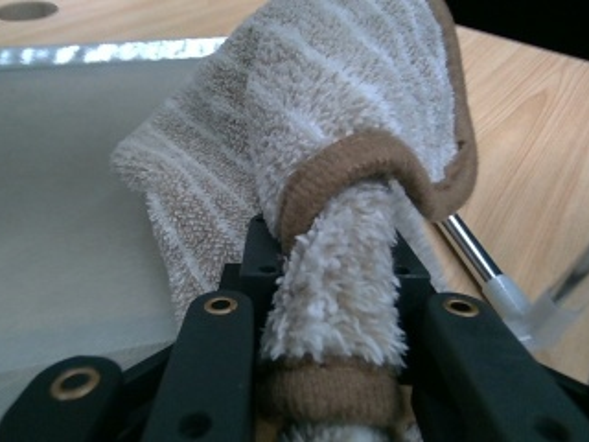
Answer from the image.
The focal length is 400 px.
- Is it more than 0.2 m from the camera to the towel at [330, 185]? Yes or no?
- No.
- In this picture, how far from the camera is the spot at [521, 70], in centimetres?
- Around 31.6 cm.
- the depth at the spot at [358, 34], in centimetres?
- Around 9.7 cm.
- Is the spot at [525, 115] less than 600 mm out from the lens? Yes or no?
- Yes.
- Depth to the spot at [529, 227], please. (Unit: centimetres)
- Around 19.1 cm.
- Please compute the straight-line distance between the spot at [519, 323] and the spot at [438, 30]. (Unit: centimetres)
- Around 10.7 cm.
